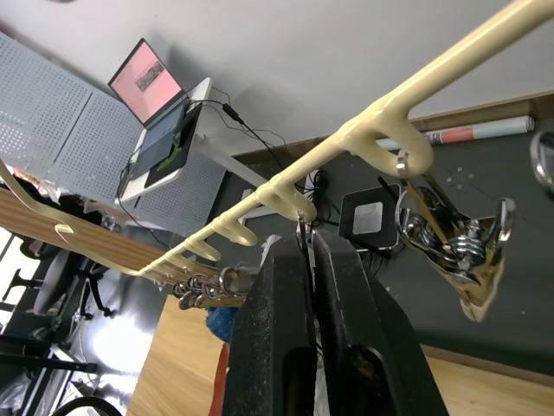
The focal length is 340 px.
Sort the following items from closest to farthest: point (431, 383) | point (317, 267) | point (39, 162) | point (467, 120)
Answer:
point (431, 383), point (317, 267), point (467, 120), point (39, 162)

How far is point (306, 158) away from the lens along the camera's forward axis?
0.095 m

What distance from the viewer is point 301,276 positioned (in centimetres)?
7.3

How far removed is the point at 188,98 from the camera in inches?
46.21

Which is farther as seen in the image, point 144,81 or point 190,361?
point 144,81

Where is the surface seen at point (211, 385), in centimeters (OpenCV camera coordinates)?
(-9.0, 24.6, 46.3)

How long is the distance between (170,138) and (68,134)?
2.519ft

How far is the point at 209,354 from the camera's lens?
1.626 feet

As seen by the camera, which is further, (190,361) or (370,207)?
(370,207)

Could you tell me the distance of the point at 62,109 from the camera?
1557 millimetres

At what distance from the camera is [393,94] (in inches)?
2.88

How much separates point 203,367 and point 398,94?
508 mm

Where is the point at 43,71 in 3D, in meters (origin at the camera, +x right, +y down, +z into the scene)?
(-1.058, -0.611, 1.513)

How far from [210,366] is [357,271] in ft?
1.551

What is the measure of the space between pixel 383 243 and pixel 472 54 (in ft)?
3.322

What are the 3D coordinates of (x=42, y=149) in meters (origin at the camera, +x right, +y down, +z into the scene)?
(-1.069, -0.259, 1.526)

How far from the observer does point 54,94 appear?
1.537 meters

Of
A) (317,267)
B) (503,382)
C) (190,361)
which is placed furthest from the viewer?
(190,361)

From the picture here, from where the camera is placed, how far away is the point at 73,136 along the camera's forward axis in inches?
62.33

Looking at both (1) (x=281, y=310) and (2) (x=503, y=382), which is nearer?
(1) (x=281, y=310)

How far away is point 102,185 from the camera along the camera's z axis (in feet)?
5.435

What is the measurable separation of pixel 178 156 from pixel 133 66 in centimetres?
45.0

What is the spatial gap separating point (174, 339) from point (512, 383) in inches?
19.22
